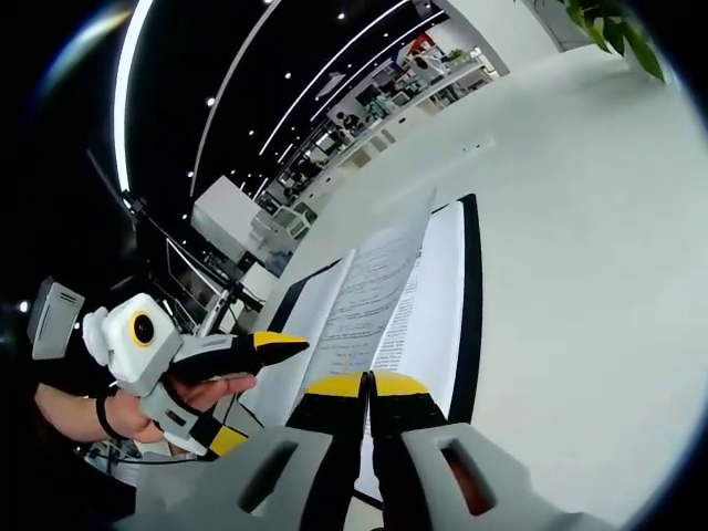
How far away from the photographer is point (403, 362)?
16.9cm

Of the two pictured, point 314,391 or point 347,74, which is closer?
point 314,391

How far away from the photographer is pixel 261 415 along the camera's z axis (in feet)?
0.888

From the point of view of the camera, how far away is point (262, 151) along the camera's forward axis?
4.816m

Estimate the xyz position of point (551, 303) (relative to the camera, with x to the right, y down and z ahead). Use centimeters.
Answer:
(12.1, 2.1, 11.3)

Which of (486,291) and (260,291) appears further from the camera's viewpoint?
(260,291)

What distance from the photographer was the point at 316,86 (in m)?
4.478

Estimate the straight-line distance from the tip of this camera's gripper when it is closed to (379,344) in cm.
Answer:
7.5

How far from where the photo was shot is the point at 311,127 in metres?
4.925

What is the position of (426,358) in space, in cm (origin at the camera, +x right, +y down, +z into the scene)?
(4.5, 6.4, 15.5)

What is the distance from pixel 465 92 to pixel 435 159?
400.5 cm

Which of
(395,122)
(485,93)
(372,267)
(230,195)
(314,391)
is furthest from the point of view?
(230,195)

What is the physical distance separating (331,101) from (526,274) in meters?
6.309

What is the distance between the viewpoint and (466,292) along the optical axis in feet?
0.575

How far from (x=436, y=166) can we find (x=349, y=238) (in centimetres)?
22.8

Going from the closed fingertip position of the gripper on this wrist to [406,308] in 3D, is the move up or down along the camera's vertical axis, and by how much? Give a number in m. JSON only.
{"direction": "up", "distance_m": 0.028}

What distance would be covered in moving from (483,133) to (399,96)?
356.2 cm

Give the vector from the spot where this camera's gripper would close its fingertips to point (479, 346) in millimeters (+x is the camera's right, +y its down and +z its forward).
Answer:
(74, -10, 12)

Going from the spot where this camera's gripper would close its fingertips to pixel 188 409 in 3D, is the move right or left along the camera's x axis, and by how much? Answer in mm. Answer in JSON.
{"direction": "left", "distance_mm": 130}

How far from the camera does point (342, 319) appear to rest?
0.896 feet

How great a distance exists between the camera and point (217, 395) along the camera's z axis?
0.169 metres

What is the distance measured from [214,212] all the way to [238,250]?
92.4 cm

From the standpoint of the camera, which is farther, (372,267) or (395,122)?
(395,122)

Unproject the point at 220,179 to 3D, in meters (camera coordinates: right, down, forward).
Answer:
(-3.073, -1.956, 4.077)

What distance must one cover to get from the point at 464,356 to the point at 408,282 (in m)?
0.102

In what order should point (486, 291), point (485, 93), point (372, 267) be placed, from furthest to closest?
point (485, 93) → point (372, 267) → point (486, 291)

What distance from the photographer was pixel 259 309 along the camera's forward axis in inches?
31.72
